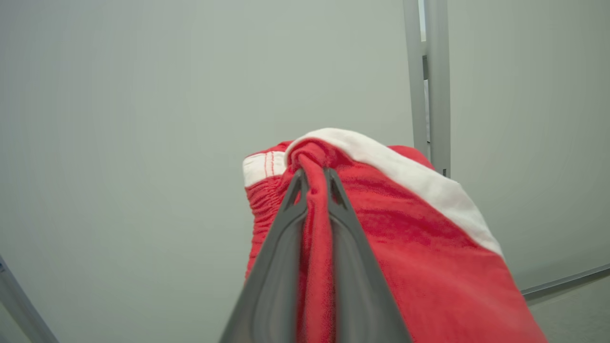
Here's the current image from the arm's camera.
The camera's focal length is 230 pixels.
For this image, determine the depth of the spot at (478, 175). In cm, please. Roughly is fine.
50 cm
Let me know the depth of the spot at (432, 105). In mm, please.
458 mm
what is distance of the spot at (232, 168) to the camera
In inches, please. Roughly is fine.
19 in
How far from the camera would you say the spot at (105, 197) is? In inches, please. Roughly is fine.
19 in
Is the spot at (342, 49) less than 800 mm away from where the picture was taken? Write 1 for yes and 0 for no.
1
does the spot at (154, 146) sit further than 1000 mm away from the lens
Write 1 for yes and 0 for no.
0
